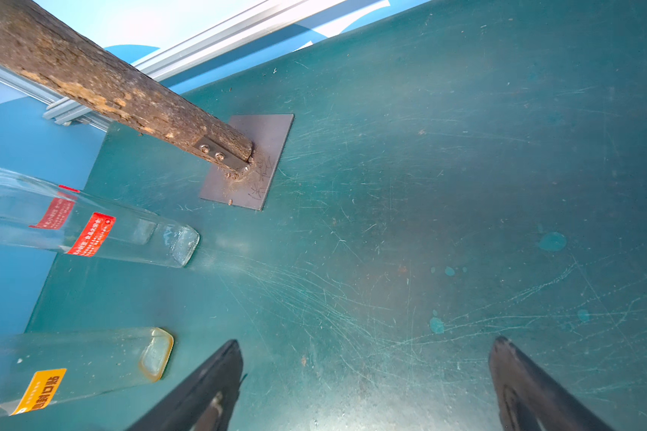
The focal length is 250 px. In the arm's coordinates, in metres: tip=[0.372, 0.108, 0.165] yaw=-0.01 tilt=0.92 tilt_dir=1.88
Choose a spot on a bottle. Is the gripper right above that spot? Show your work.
Bottle: pixel (94, 216)
Where the gripper would land: (426, 341)
Error right in the picture ≈ -0.333 m
Error up in the picture ≈ 0.115 m
Picture right, in the arm's axes = (cos(yaw), sin(yaw)) = (cos(-0.01), sin(-0.01)) = (1.000, -0.010)
Picture up, in the arm's axes = (-sin(yaw), cos(yaw)) = (0.010, 1.000)
Move = error right × picture right + error up × picture up = -0.333 × (1.000, -0.010) + 0.115 × (0.010, 1.000) = (-0.332, 0.118) m
Target = tip + move = (0.372, 0.108) + (-0.332, 0.118) = (0.040, 0.226) m
Length of the move = √((-0.332)² + 0.118²) = 0.352 m
Lined up (within 0.02 m)? 0.352 ≥ 0.02, so no
